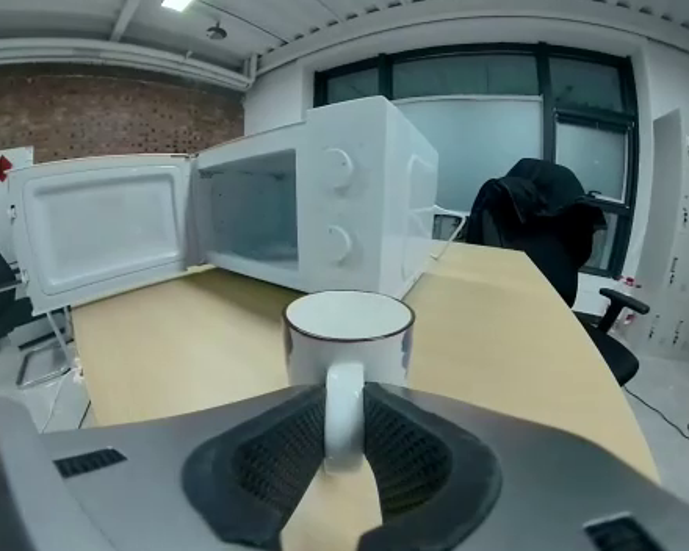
Q: Estimate the distance from the camera to point column 285, row 121.
A: 272 centimetres
Q: Does point column 301, row 100 or point column 207, row 169 sit farther from the camera?
A: Point column 301, row 100
Q: Farther one, point column 522, row 223 or point column 245, row 86?
A: Point column 245, row 86
Q: Depth to point column 229, row 249, please.
A: 51 centimetres
Q: Could you estimate how far point column 240, row 100 is from the camera?
A: 290 centimetres
